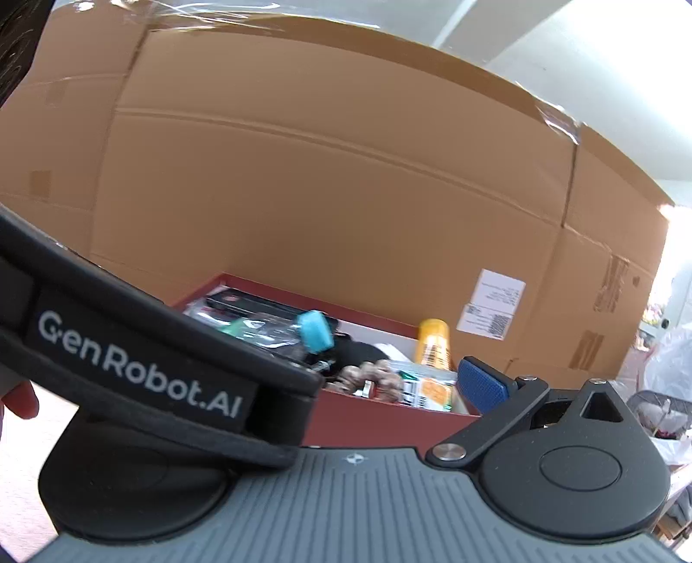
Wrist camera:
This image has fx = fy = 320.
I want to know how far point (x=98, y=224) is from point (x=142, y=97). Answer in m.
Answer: 0.191
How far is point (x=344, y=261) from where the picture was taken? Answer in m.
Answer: 0.382
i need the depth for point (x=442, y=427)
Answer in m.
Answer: 0.230
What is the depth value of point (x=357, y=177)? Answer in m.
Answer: 0.356
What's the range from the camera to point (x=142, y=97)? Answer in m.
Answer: 0.309
